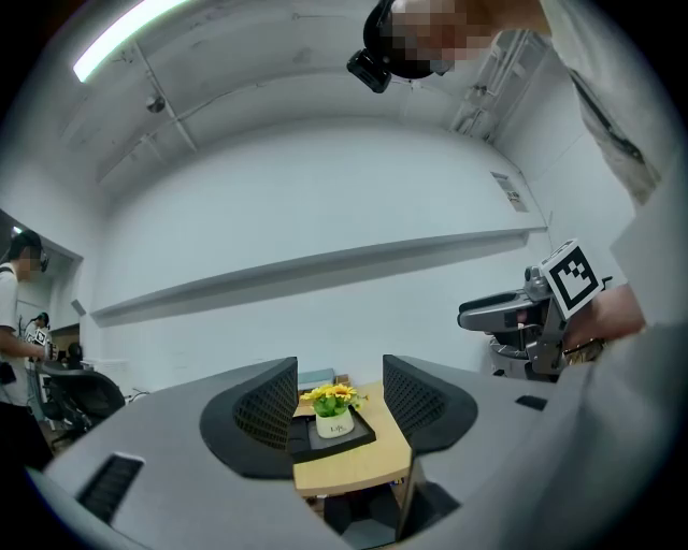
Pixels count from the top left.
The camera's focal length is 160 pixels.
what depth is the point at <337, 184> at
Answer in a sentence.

From where the picture was taken, the point at <337, 184> is about 96.3 centimetres away.

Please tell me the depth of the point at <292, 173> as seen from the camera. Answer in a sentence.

The z-distance from the camera to the point at <292, 173> is 98.4 centimetres.

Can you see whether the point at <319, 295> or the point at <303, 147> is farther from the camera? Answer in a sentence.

Measured from the camera, the farther of the point at <319, 295> and the point at <303, 147> is the point at <303, 147>.

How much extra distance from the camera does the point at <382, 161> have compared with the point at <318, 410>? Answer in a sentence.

The range offset of the point at <382, 161> beyond the point at <318, 410> is 60.3 centimetres.

